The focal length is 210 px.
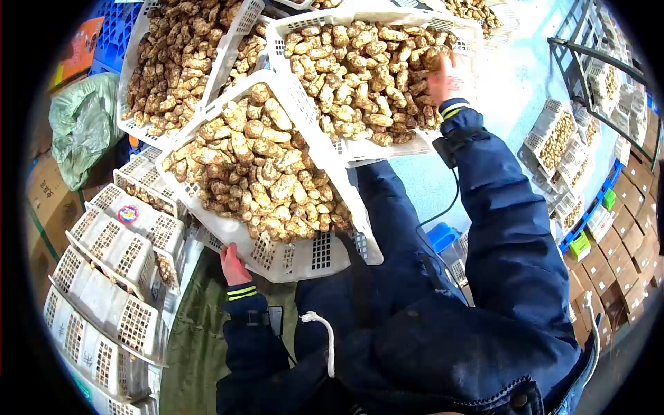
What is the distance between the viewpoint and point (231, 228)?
490 mm

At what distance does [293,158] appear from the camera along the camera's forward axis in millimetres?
331

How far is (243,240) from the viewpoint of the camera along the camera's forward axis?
512 millimetres

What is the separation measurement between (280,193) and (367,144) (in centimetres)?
25.2

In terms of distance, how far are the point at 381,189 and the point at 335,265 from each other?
12.83 inches

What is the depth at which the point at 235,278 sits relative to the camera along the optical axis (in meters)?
0.396

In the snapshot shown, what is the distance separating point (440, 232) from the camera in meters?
1.409

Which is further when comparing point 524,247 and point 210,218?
point 210,218

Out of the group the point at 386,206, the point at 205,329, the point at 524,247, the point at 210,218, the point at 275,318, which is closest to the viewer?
the point at 524,247

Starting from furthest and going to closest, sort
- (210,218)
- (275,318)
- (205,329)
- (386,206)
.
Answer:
(205,329)
(386,206)
(210,218)
(275,318)

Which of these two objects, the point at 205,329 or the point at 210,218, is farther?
the point at 205,329

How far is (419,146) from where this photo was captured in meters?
0.494

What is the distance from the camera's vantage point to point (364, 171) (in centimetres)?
86.8

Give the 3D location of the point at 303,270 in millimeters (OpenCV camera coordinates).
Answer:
(-124, 176, 566)

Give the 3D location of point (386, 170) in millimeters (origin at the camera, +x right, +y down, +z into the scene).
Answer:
(151, -146, 820)

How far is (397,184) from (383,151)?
27.9cm

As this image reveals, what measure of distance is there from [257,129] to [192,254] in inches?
52.99

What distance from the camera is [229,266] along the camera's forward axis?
41.2 centimetres

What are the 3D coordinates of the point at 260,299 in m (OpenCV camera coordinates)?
(-0.187, 0.196, 0.396)

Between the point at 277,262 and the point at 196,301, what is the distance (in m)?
0.850

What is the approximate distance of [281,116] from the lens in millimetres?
260

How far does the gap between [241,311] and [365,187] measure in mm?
593
